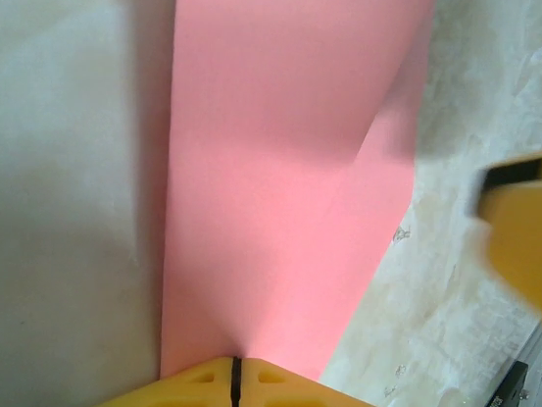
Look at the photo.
<question>Relative to the gripper's current aim, how far over and up or down is the paper plane at (278, 193) (cm)? Leave out the unit. Positive means right and down.</question>
<answer>1.0, -4.1</answer>
<question>How much does the wrist need to advance for the fingertips to be even with the paper plane at (278, 193) (cm)? Leave out the unit.</question>
<answer>1.6</answer>
